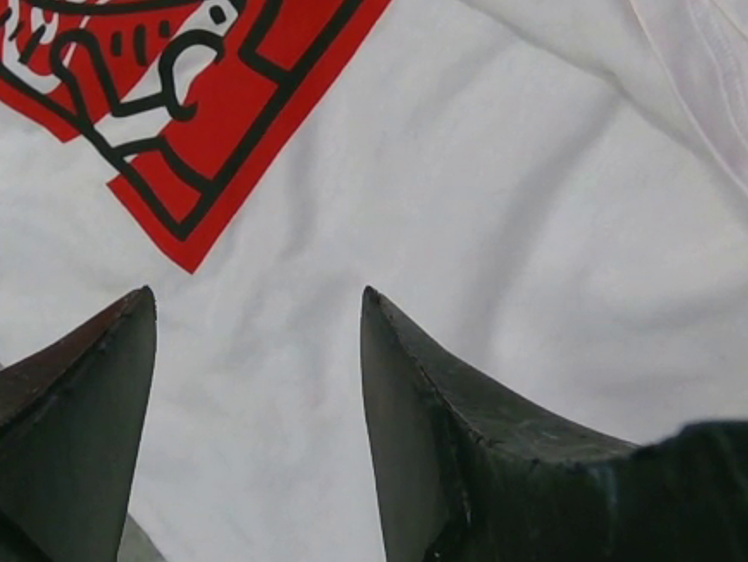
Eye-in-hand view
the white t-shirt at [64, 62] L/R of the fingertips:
left
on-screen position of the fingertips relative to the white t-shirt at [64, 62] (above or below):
below
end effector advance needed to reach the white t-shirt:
199 millimeters
